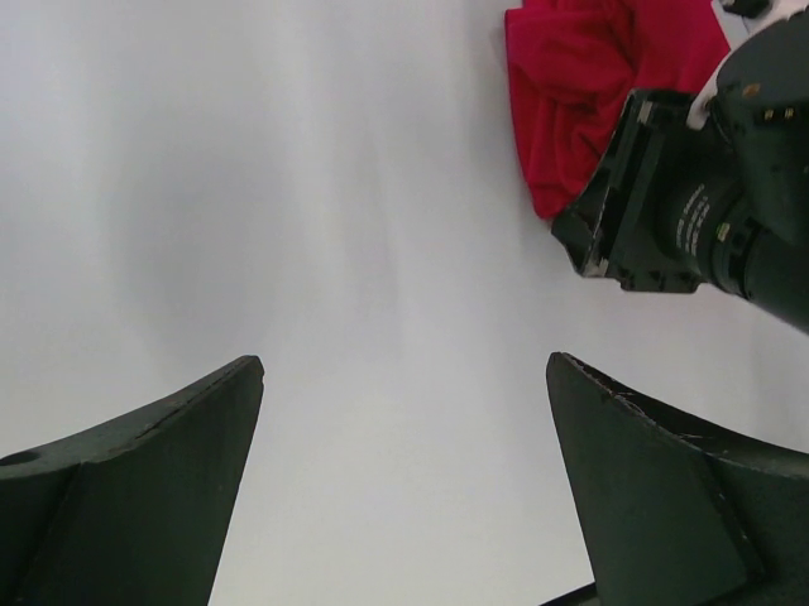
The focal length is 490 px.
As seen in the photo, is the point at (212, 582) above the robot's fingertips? No.
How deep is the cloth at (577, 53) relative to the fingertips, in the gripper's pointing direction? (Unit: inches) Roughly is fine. Roughly 10 inches.
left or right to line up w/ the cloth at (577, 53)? The answer is right.
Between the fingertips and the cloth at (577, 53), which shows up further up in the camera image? The cloth at (577, 53) is further up in the camera image.
